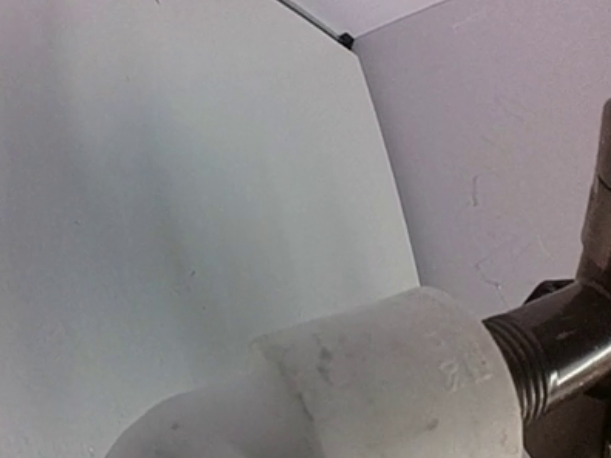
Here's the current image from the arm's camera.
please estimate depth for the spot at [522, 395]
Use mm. approx. 75 mm
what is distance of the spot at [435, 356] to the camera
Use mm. approx. 71 mm
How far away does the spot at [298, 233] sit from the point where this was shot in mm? approx. 481 mm
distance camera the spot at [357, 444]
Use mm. approx. 62 mm
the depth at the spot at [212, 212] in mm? approx. 378 mm
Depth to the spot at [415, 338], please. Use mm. approx. 73 mm
